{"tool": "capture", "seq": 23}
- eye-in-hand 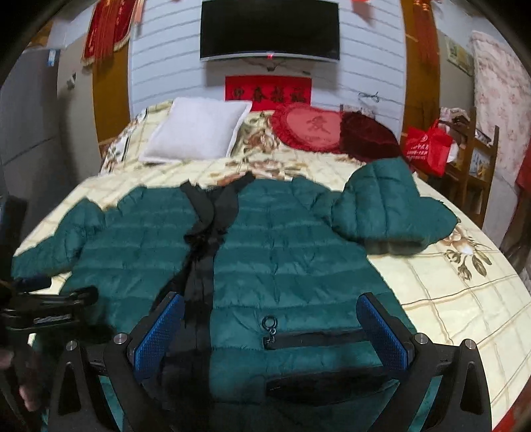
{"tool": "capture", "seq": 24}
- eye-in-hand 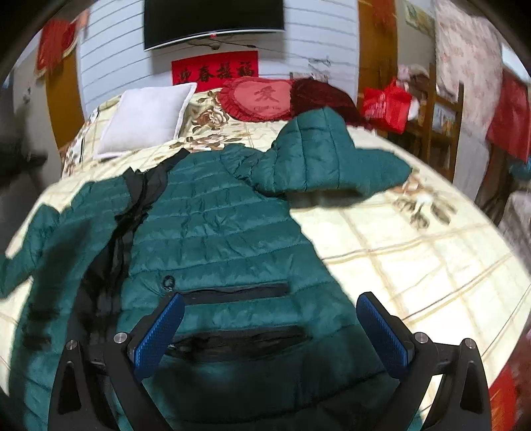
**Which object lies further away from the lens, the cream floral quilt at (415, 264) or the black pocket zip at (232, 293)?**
cream floral quilt

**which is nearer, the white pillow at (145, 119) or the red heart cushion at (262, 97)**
white pillow

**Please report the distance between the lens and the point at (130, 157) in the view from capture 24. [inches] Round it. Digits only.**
23

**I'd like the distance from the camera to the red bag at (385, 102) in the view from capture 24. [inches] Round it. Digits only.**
33

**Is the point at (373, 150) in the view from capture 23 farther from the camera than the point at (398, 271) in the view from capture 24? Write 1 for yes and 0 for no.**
1

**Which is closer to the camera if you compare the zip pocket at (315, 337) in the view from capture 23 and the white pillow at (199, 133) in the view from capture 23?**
zip pocket

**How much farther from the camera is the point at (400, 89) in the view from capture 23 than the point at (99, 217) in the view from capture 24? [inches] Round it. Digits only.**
23

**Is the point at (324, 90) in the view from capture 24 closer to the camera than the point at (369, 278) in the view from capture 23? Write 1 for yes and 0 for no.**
0

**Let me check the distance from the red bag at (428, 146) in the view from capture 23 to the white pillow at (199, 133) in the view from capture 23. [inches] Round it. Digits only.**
47

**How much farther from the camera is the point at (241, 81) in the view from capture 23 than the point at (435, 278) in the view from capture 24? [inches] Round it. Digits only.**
28

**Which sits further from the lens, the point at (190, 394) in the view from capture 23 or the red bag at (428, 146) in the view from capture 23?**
red bag at (428, 146) in the view from capture 23

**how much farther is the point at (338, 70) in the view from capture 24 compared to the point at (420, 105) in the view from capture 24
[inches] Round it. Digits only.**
6

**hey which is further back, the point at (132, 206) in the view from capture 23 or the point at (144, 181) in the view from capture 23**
point at (144, 181) in the view from capture 23

